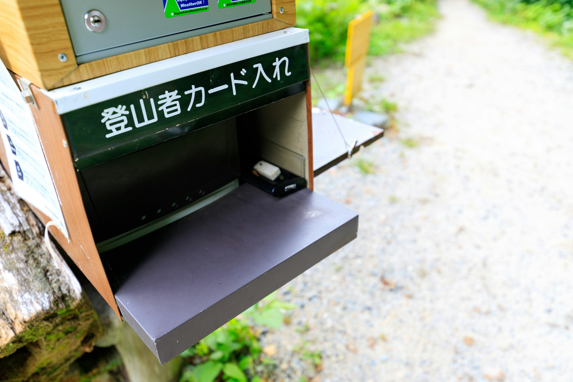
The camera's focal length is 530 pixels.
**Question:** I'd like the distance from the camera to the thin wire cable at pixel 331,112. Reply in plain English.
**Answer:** The camera sees the thin wire cable at pixel 331,112 at a depth of 1010 millimeters.

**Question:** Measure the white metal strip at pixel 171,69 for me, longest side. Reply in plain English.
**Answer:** The longest measurement of the white metal strip at pixel 171,69 is around 306 millimeters.

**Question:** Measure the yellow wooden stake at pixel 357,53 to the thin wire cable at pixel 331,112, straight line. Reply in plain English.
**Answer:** As the crow flies, the yellow wooden stake at pixel 357,53 to the thin wire cable at pixel 331,112 is 1744 millimeters.

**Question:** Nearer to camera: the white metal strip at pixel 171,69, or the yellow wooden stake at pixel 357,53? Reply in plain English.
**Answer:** Of the two, the white metal strip at pixel 171,69 and the yellow wooden stake at pixel 357,53, the one nearest the camera is the white metal strip.

